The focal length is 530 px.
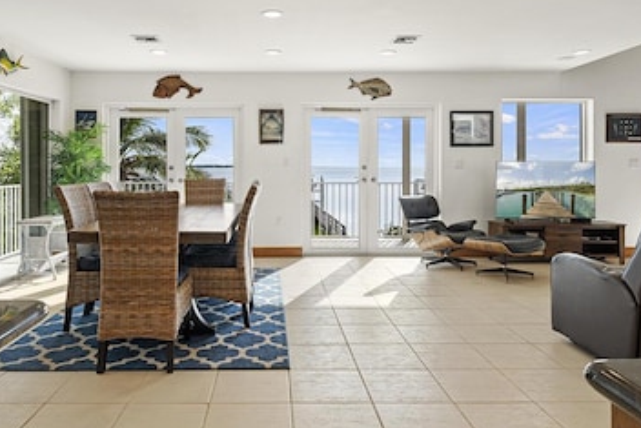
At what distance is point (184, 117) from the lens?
6350 millimetres

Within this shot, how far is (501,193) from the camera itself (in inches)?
248

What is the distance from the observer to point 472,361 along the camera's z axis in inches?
124

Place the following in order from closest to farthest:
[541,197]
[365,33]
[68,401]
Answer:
[68,401] < [365,33] < [541,197]

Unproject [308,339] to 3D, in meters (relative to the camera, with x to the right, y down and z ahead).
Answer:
(-0.09, 0.79, 3.45)

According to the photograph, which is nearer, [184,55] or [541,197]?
[184,55]

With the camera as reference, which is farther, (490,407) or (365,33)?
(365,33)

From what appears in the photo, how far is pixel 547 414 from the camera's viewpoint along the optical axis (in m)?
2.50

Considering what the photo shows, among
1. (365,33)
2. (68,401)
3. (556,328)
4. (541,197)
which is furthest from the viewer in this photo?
(541,197)

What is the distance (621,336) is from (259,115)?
454cm

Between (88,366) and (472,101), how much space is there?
529 cm

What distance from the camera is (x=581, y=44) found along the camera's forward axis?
5092 millimetres

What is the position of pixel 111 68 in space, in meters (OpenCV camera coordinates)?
(-2.43, -1.70, 5.89)

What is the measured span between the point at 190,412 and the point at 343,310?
1.92 m

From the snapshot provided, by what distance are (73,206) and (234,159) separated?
10.0ft

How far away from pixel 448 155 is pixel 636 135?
220 cm

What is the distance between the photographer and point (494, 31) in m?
4.59

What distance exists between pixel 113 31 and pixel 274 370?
3.19 m

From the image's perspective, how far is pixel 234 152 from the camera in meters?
6.44

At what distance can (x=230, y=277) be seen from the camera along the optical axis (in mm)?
3499

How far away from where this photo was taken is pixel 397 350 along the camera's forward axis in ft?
10.8

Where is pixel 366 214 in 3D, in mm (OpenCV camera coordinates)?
(558, -17, 6633)

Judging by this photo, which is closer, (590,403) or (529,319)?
(590,403)
